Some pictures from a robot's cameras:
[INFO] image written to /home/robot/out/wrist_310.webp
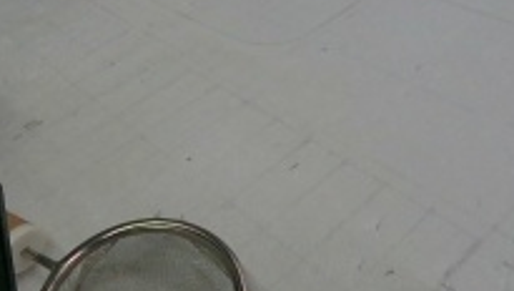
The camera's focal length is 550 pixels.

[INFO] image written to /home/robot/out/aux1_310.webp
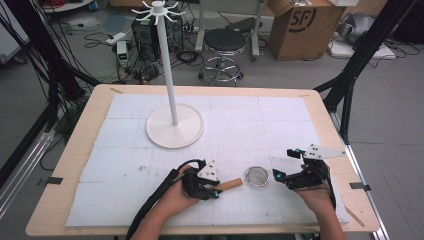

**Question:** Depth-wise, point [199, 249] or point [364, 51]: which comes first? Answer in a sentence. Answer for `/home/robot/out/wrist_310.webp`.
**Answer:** Of point [199, 249] and point [364, 51], the camera is closer to point [199, 249].

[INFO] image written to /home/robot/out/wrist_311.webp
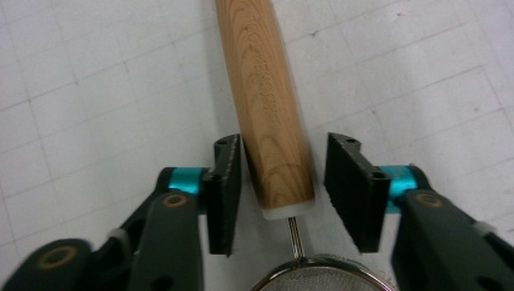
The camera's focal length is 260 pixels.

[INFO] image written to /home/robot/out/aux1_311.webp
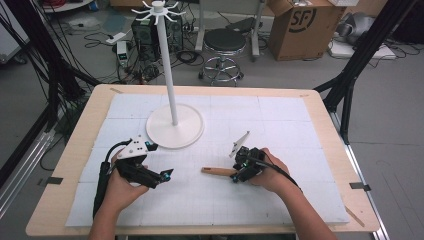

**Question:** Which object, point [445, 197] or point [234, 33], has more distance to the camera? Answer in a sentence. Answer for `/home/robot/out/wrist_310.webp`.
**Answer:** For point [445, 197] versus point [234, 33], the deeper object is point [234, 33].

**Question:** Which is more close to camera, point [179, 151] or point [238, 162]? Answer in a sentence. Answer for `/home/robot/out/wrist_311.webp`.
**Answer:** When point [179, 151] and point [238, 162] are compared by distance to the camera, the closer is point [238, 162].

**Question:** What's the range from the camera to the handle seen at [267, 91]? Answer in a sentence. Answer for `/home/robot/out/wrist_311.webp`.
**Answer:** The distance between the lens and the handle seen at [267, 91] is 3.7 inches.

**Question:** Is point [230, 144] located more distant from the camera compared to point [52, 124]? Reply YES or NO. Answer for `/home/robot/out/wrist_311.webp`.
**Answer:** NO

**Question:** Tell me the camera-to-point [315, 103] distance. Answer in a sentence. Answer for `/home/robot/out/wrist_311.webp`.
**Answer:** The distance from the camera to point [315, 103] is 4.4 inches.

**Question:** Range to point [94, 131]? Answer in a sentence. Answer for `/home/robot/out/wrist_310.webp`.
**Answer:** Point [94, 131] appears at a camera distance of 9.7 inches.

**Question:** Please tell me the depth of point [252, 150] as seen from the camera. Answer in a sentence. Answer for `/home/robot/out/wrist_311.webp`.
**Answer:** Point [252, 150] lies at roughly 3.7 inches from the camera.

